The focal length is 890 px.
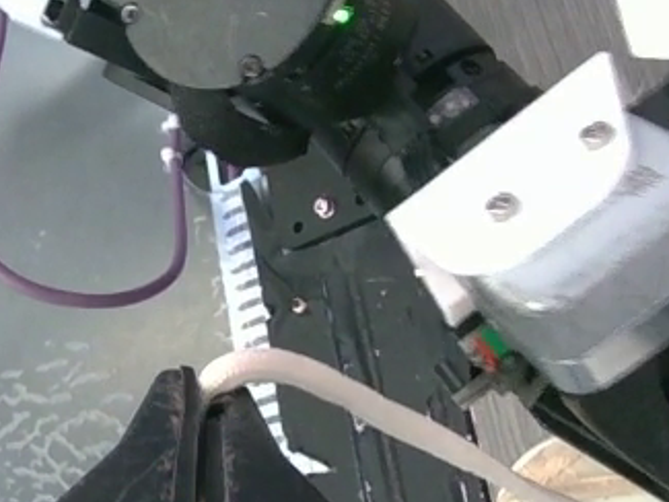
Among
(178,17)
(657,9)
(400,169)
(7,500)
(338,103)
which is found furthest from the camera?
(7,500)

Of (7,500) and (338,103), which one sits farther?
(7,500)

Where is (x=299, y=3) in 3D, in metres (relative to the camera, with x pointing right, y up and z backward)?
(-0.008, 0.050, -0.184)

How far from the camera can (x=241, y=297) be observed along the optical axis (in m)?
0.495

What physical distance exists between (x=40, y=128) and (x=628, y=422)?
51.9 centimetres

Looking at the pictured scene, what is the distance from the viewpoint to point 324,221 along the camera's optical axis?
46.6 cm

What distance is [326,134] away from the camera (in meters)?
0.251

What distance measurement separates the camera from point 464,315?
0.674 ft

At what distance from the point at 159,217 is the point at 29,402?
166mm

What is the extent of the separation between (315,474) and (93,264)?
224mm

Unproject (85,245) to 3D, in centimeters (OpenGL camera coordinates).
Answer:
(-16.8, 0.4, -58.6)

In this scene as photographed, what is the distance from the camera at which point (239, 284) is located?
1.630 feet

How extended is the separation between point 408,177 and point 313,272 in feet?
0.749

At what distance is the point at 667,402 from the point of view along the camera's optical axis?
0.788 ft

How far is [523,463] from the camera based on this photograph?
1.117 ft

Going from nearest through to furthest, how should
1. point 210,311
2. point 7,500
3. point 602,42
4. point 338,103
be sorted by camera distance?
point 338,103, point 602,42, point 210,311, point 7,500

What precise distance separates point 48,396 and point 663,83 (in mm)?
502

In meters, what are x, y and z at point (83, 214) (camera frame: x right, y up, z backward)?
(-0.171, 0.025, -0.593)

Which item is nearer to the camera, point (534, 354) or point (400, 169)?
point (534, 354)

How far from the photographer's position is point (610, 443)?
22.9cm

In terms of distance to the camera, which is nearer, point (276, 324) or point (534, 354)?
point (534, 354)

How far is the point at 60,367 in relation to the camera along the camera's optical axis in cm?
57.8
